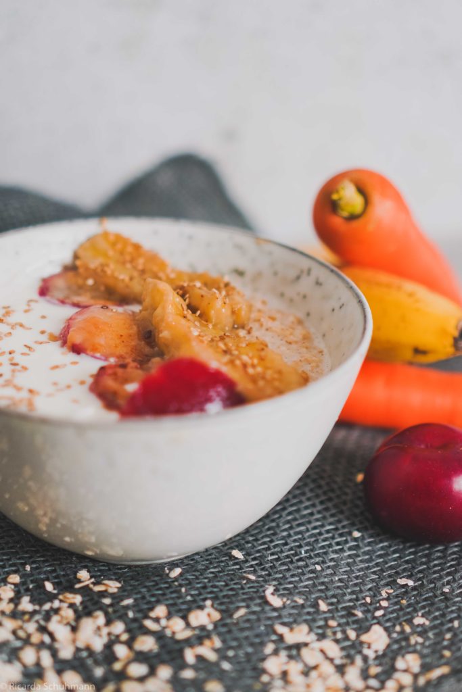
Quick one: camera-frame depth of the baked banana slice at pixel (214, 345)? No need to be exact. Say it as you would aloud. Three hundred sixty millimetres.
